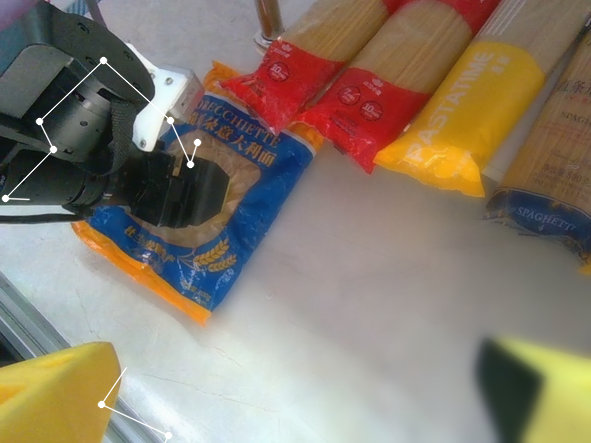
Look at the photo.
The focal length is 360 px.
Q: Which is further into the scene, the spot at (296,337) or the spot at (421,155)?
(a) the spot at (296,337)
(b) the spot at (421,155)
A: (a)
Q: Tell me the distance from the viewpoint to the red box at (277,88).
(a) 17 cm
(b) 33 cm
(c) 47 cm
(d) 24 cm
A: (b)
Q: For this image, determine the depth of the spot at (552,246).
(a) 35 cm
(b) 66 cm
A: (a)
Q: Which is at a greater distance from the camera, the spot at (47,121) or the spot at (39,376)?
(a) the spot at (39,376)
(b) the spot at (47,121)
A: (b)
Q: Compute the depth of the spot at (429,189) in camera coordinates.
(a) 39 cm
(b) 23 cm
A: (a)
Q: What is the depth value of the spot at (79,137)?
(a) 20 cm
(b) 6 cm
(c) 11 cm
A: (a)
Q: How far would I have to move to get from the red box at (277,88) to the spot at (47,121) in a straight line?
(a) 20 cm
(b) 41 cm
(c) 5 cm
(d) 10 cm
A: (a)
